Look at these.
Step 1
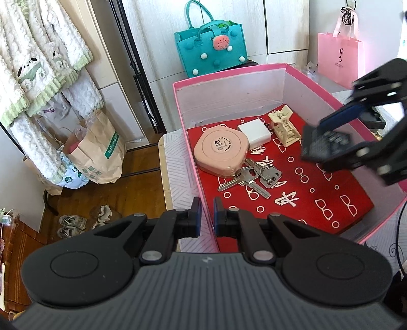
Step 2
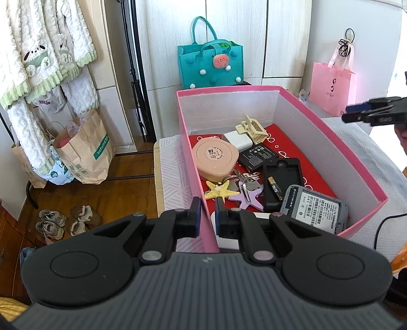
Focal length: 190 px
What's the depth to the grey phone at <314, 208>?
20.8 cm.
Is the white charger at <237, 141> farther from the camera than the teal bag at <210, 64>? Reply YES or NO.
NO.
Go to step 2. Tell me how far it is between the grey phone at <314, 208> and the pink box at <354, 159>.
8.5 cm.
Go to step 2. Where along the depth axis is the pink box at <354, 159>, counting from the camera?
19.2 cm.
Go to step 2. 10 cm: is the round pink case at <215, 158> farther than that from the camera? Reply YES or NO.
YES.
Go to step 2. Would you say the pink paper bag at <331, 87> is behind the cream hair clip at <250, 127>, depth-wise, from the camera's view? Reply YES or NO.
YES.
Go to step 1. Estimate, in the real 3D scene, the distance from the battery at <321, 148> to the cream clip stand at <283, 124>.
12.6 cm.
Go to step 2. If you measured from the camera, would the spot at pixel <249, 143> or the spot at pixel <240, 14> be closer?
The spot at pixel <249, 143>.
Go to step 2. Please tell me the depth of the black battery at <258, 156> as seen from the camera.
31.6 cm.
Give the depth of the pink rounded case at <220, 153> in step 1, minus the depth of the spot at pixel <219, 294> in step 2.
22.1 cm.
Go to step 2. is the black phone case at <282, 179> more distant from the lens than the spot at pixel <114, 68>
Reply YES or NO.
NO.
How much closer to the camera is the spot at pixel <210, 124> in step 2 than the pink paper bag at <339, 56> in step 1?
34.1 cm.
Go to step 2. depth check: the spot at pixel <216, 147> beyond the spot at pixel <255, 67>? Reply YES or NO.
NO.
